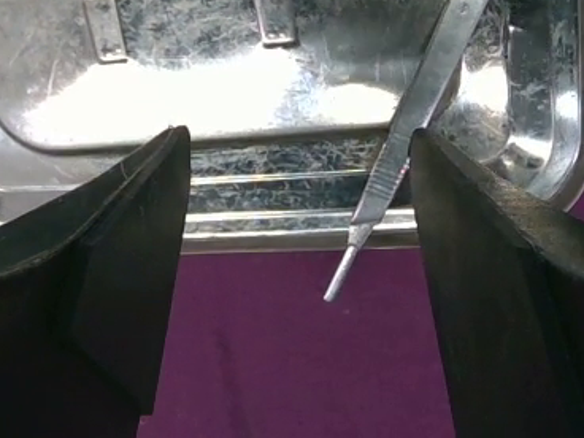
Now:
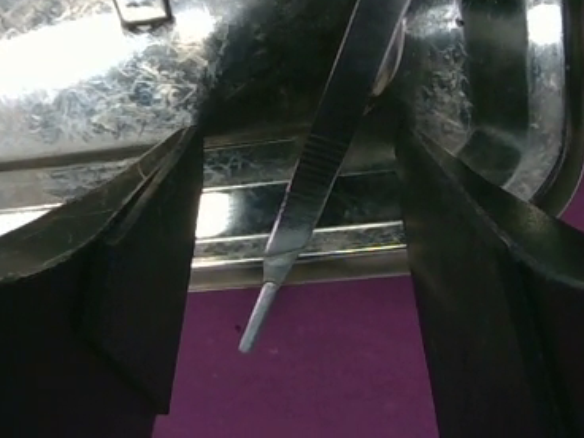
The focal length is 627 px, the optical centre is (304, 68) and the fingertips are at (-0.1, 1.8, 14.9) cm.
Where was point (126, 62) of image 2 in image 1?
[262, 72]
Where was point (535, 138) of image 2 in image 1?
[555, 148]
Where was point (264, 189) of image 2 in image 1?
[351, 175]
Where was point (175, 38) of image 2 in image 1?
[299, 57]
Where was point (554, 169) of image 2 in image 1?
[568, 173]
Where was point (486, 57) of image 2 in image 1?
[522, 83]
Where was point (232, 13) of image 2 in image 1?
[342, 41]
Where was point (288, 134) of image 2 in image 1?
[375, 132]
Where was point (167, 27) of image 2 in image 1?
[294, 48]
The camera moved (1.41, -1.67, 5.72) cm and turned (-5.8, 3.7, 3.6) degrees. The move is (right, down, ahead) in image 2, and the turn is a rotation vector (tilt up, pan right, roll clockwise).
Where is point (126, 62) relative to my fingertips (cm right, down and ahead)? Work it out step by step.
In image 1: (262, 72)
Lens distortion: small
With the camera's turn undone = (262, 72) rotated by (5.8, -3.7, -3.6) degrees = (219, 12)
Parallax in x = 219 - 126 = 93 px
Pixels from centre = 219 - 304 = -85 px
Depth = (focal length * move right - pixels from centre * move ahead) / parallax = (627 * 1.41 - (-85) * 5.72) / 93 = (884.07 - (-486.2)) / 93 = 1370.27 / 93 = 14.7 cm
Right of the camera = (x - centre x) * depth / focal length = (126 - 304) * 14.7 / 627 = -4.2 cm
Down from the camera = (y - centre y) * depth / focal length = (62 - 68) * 14.7 / 627 = -0.1 cm
Offset = (right, down, depth) - fingertips = (-4.2, -0.1, 14.7) - (-0.1, 1.8, 14.9) = (-4.1, -1.9, -0.2) cm
Between the fingers? maybe
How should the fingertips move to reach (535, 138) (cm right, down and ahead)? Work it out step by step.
In image 1: (555, 148)
Lens distortion: small
With the camera's turn undone = (555, 148) rotated by (5.8, -3.7, -3.6) degrees = (510, 69)
Parallax in y = 69 - 138 = -69 px
Pixels from centre = 69 - 68 = 1 px
Depth = (focal length * move down - pixels from centre * move ahead) / parallax = (627 * (-1.67) - 1 * 5.72) / (-69) = (-1047.09 - 5.72) / (-69) = -1052.81 / (-69) = 15.3 cm
Right of the camera = (x - centre x) * depth / focal length = (535 - 304) * 15.3 / 627 = 5.6 cm
Down from the camera = (y - centre y) * depth / focal length = (138 - 68) * 15.3 / 627 = 1.7 cm
Offset = (right, down, depth) - fingertips = (5.6, 1.7, 15.3) - (-0.1, 1.8, 14.9) = (5.7, -0.1, 0.4) cm
Between the fingers? no
